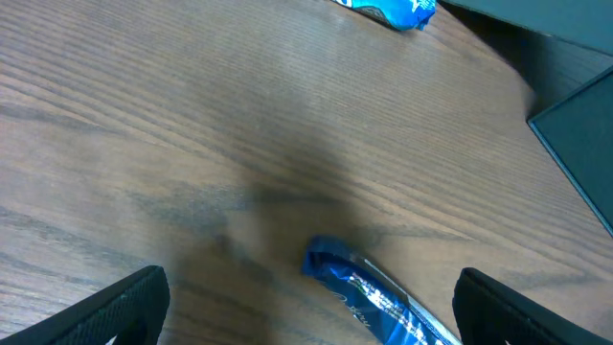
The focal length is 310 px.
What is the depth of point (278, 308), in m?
0.18
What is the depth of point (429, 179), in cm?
24.0
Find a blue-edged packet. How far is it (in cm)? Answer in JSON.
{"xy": [386, 310], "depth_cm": 18.1}
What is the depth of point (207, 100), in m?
0.22
